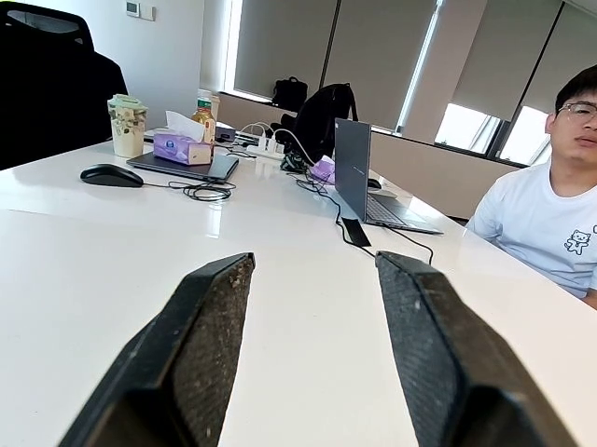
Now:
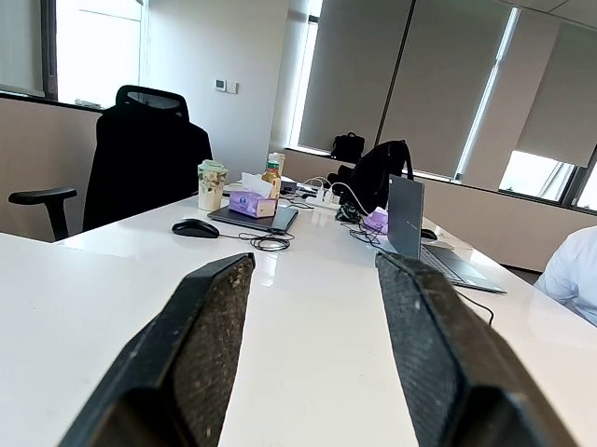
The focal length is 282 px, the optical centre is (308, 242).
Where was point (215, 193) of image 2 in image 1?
[133, 135]
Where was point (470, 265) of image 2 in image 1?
[412, 211]
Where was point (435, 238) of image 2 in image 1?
[379, 187]
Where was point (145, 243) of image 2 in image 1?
[41, 194]
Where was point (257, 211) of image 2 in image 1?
[190, 158]
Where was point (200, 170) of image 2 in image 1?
[111, 107]
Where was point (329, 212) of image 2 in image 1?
[274, 162]
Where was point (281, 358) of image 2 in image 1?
hidden
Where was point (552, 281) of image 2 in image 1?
[480, 222]
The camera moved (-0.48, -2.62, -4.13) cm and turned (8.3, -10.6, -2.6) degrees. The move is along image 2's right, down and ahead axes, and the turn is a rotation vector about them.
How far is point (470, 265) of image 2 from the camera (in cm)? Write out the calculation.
Match in image 1: (412, 211)
Lens distortion: small
Corrected for the turn = (412, 211) rotated by (-8.3, 10.6, 2.6) degrees = (476, 258)
Parallax in y = 258 - 265 = -7 px, too small to triangulate
Estimated depth ≈ 89.8 cm
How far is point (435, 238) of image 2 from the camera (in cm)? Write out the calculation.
Match in image 1: (379, 187)
Lens distortion: small
Corrected for the turn = (379, 187) rotated by (-8.3, 10.6, 2.6) degrees = (438, 231)
Parallax in y = 231 - 238 = -7 px, too small to triangulate
Estimated depth ≈ 115.5 cm
